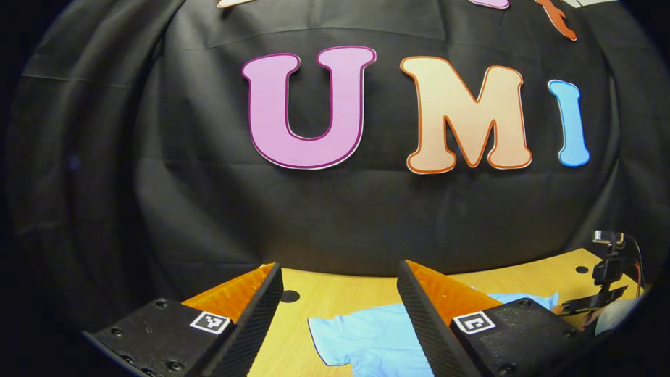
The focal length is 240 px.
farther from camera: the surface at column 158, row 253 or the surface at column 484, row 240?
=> the surface at column 158, row 253
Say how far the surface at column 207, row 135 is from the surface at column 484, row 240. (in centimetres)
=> ~76.1 centimetres
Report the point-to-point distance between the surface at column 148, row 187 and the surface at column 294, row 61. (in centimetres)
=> ~59.2 centimetres
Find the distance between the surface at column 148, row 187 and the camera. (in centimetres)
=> ~53.9 centimetres
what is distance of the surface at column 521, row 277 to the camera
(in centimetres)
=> ~40.9 centimetres
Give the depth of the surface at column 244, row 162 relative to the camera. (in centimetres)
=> ~51.9 centimetres
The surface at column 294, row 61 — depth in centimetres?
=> ~45.8 centimetres
